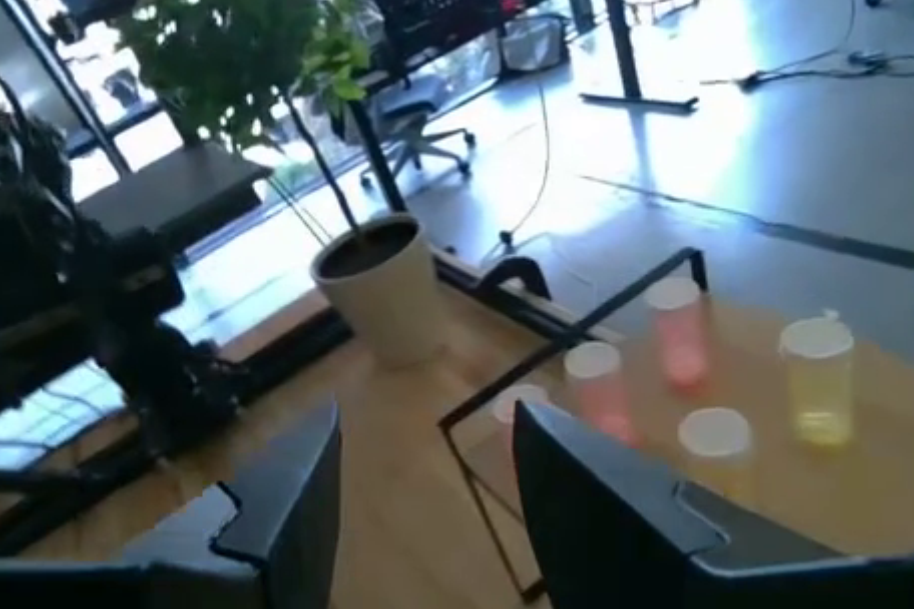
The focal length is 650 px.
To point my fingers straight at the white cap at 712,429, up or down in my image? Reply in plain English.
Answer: Head down to aim at the white cap at 712,429.
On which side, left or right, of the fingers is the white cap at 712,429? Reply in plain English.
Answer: That's right.
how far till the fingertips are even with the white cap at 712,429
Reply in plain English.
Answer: Roughly 134 mm ahead of the tips.
